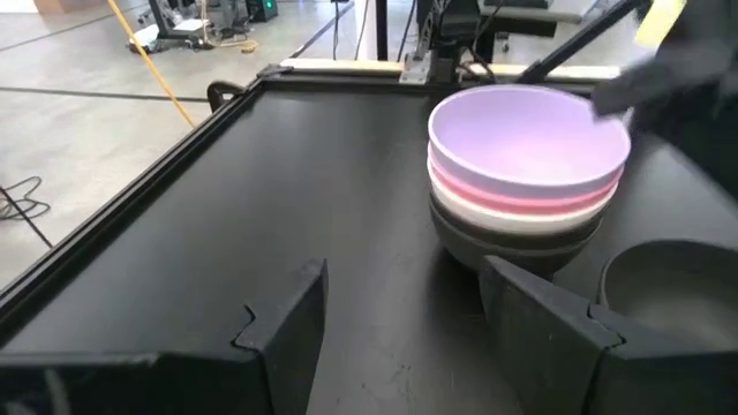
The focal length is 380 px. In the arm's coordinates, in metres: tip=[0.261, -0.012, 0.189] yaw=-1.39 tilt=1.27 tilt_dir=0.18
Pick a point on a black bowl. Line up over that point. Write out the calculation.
Black bowl: pixel (539, 254)
Going straight down, the gripper lands: below the picture
Offset right in the picture ≈ 0.117 m
Offset up in the picture ≈ 0.135 m
Picture right, in the arm's axes = (cos(yaw), sin(yaw)) = (cos(-1.39), sin(-1.39)) = (0.180, -0.984)
Picture up, in the arm's axes = (-sin(yaw), cos(yaw)) = (0.984, 0.180)
Move = offset right × picture right + offset up × picture up = 0.117 × (0.180, -0.984) + 0.135 × (0.984, 0.180) = (0.154, -0.091) m
New position = tip + move = (0.261, -0.012) + (0.154, -0.091) = (0.415, -0.103) m
Distance to move = √(0.154² + (-0.091)²) = 0.179 m
Lined up before moving (within 0.02 m)? 0.179 ≥ 0.02, so no
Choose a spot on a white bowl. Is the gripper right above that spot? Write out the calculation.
White bowl: pixel (513, 224)
Going straight down, the gripper lands: below the picture
Offset right in the picture ≈ 0.091 m
Offset up in the picture ≈ 0.136 m
Picture right, in the arm's axes = (cos(yaw), sin(yaw)) = (cos(-1.39), sin(-1.39)) = (0.180, -0.984)
Picture up, in the arm's axes = (-sin(yaw), cos(yaw)) = (0.984, 0.180)
Move = offset right × picture right + offset up × picture up = 0.091 × (0.180, -0.984) + 0.136 × (0.984, 0.180) = (0.150, -0.065) m
New position = tip + move = (0.261, -0.012) + (0.150, -0.065) = (0.411, -0.077) m
Distance to move = √(0.150² + (-0.065)²) = 0.163 m
Lined up (within 0.02 m)? 0.163 ≥ 0.02, so no
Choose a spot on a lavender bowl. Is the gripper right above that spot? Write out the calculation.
Lavender bowl: pixel (521, 142)
Going straight down, the gripper lands: below the picture
Offset right in the picture ≈ 0.133 m
Offset up in the picture ≈ 0.252 m
Picture right, in the arm's axes = (cos(yaw), sin(yaw)) = (cos(-1.39), sin(-1.39)) = (0.180, -0.984)
Picture up, in the arm's axes = (-sin(yaw), cos(yaw)) = (0.984, 0.180)
Move = offset right × picture right + offset up × picture up = 0.133 × (0.180, -0.984) + 0.252 × (0.984, 0.180) = (0.272, -0.086) m
New position = tip + move = (0.261, -0.012) + (0.272, -0.086) = (0.533, -0.098) m
Distance to move = √(0.272² + (-0.086)²) = 0.285 m
Lined up (within 0.02 m)? 0.285 ≥ 0.02, so no
